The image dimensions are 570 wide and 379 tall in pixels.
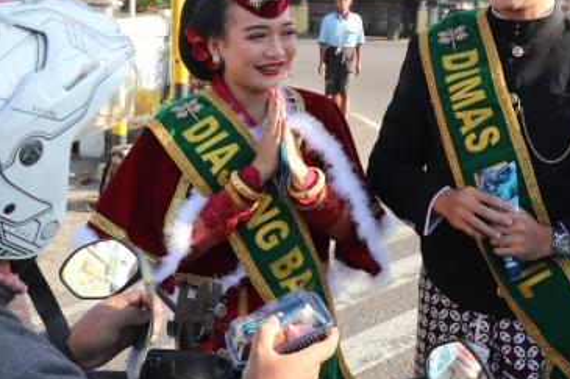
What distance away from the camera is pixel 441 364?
5.40 feet

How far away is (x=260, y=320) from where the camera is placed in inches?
64.3

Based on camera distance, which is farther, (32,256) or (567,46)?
(567,46)

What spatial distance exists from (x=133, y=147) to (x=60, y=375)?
1608 mm

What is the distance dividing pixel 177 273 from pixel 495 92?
0.92 meters

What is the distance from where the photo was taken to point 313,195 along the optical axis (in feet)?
8.62

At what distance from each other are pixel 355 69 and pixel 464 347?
15291 millimetres

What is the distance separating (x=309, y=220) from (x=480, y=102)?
1.74ft

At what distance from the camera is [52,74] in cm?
130

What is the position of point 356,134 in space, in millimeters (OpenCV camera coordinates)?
(913, -694, 13355)

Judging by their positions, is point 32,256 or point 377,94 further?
point 377,94

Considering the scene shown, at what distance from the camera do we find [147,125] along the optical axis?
2717 mm

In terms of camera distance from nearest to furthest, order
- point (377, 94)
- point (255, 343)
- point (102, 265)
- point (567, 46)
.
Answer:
point (255, 343), point (102, 265), point (567, 46), point (377, 94)

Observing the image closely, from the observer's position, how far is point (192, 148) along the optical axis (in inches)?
105

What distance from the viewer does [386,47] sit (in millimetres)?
37601

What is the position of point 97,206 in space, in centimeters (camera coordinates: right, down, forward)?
(-47, 4, 274)

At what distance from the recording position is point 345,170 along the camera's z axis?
2.78 meters

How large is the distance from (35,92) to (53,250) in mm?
6286

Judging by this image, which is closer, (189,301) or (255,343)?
(255,343)

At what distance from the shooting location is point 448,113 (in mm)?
2683

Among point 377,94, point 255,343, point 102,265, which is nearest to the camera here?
point 255,343

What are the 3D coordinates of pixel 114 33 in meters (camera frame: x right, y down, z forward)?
(-0.22, -0.21, 1.41)

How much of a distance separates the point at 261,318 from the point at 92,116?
1.44 ft
